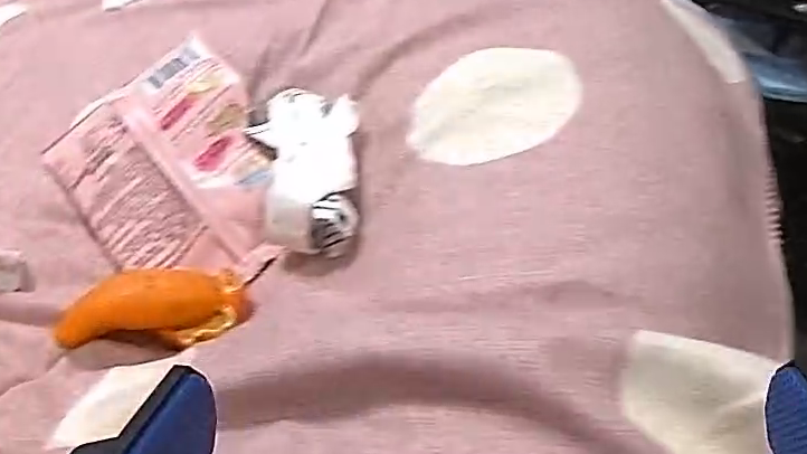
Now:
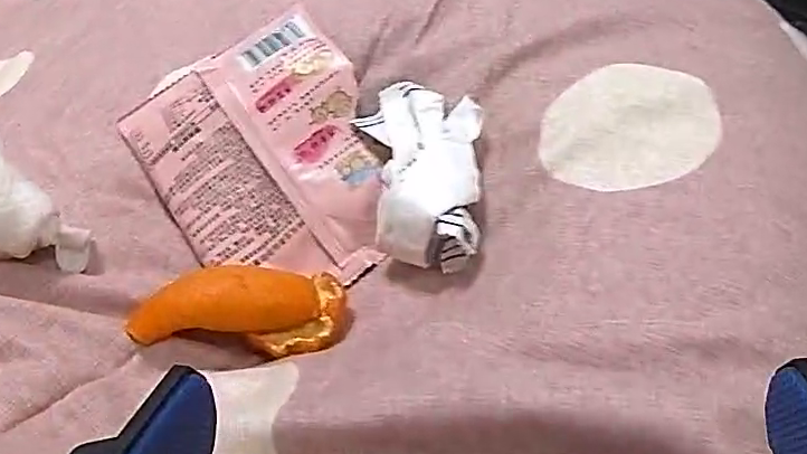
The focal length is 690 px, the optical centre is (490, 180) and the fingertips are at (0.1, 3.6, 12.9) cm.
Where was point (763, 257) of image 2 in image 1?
[616, 208]
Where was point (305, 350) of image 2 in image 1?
[209, 338]
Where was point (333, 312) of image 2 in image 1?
[234, 303]
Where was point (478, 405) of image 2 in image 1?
[345, 364]
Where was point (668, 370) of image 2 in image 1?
[512, 314]
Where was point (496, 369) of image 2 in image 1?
[363, 332]
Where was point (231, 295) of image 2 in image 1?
[142, 295]
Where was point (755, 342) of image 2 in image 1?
[601, 284]
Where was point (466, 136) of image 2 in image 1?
[343, 131]
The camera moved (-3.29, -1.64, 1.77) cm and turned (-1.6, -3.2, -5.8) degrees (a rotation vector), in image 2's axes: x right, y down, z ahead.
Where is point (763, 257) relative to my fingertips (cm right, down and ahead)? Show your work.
In image 1: (616, 208)
Lens distortion: too large to triangulate
Estimated depth ≈ 20.5 cm
Right of the camera ≈ 8.7 cm
Down from the camera ≈ 2.4 cm
From the fingertips = (right, down, depth) - fingertips = (8.7, 2.4, 20.5) - (0.1, 3.6, 12.9) = (8.6, -1.2, 7.6) cm
Between the fingers? no
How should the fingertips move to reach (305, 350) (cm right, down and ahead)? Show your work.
In image 1: (209, 338)
Lens distortion: too large to triangulate
Estimated depth ≈ 23.5 cm
Right of the camera ≈ -6.6 cm
Down from the camera ≈ 6.1 cm
From the fingertips = (right, down, depth) - fingertips = (-6.6, 6.1, 23.5) - (0.1, 3.6, 12.9) = (-6.7, 2.5, 10.6) cm
Between the fingers? no
